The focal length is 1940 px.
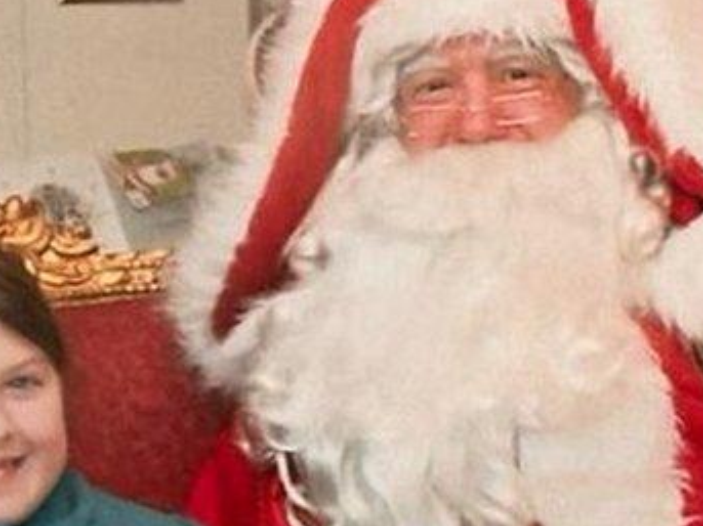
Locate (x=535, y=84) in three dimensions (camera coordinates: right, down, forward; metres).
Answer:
(0.20, -0.20, 2.20)

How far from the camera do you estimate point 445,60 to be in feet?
7.19

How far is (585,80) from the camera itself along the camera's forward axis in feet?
7.28

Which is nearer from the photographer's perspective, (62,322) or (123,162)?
(62,322)

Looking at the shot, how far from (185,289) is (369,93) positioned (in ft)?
1.02

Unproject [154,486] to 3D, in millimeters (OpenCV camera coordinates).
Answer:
(-226, 258, 2230)

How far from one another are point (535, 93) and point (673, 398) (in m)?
0.38

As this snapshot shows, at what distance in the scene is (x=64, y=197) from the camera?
9.75 feet

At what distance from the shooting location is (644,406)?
6.65 ft

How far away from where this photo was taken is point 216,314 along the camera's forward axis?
222 centimetres

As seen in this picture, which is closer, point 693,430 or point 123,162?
point 693,430

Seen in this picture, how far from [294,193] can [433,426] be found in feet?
1.19

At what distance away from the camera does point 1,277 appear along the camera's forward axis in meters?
1.71

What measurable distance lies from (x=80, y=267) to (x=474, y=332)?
0.48m

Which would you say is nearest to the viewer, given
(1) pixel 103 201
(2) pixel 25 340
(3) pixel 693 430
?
(2) pixel 25 340

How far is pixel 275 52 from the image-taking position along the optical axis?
7.68 ft

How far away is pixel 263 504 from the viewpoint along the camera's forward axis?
2.10 meters

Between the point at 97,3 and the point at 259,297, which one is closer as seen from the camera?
the point at 259,297

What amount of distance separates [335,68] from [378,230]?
0.75 ft

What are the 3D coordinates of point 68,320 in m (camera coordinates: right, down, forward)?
(-0.32, 0.07, 2.22)

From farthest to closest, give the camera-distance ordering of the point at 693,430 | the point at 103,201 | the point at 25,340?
the point at 103,201 → the point at 693,430 → the point at 25,340

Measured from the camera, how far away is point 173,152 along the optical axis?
3137mm

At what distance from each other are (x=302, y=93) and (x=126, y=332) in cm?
35
